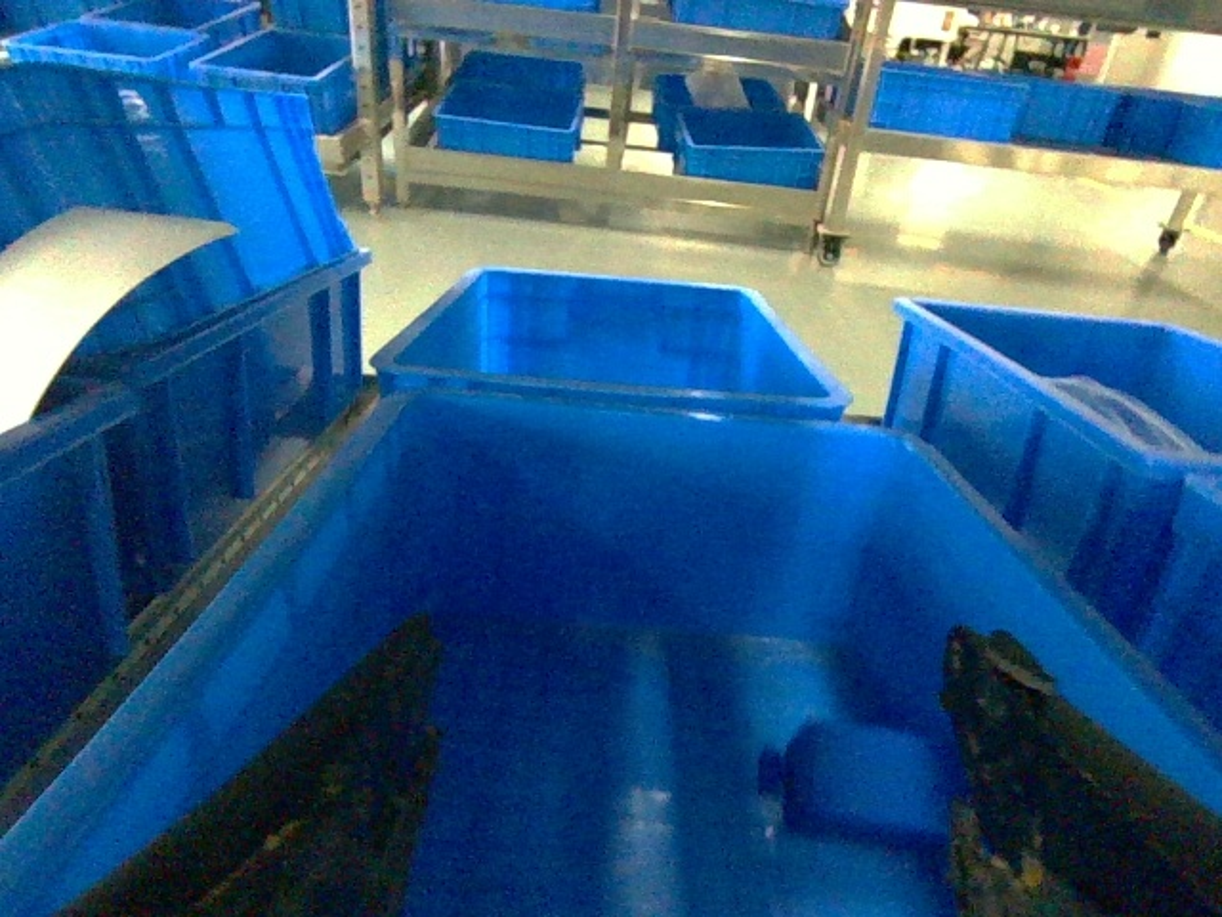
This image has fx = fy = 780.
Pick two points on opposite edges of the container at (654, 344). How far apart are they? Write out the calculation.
True span ~ 32.0 cm
Endpoints: (405, 328), (809, 354)
Span in the image = sqrt((809 - 405)**2 + (354 - 328)**2) = 405 px
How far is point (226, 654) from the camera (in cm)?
23.5
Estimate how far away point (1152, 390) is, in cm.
91.2
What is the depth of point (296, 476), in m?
0.708
